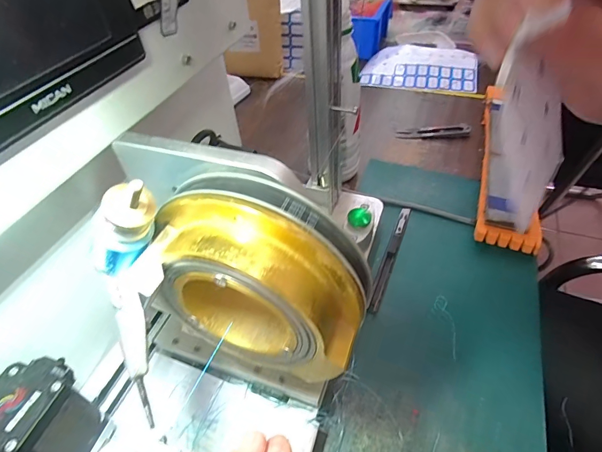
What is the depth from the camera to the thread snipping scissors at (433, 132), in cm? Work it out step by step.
Opposite edges: (396, 137), (471, 129)
Actual size parallel to the image plane ≈ 11.1 cm
Apparent size = sqrt((471 - 396)^2 + (137 - 129)^2) = 75 px
Focal length ≈ 380 px
Depth = focal length * actual size / apparent size = 380 * 11.1 / 75 = 56.2 cm
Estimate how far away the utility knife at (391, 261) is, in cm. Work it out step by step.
Opposite edges: (405, 208), (370, 313)
Actual size parallel to the image plane ≈ 11.8 cm
Apparent size = sqrt((405 - 370)^2 + (313 - 208)^2) = 111 px
Depth = focal length * actual size / apparent size = 380 * 11.8 / 111 = 40.4 cm
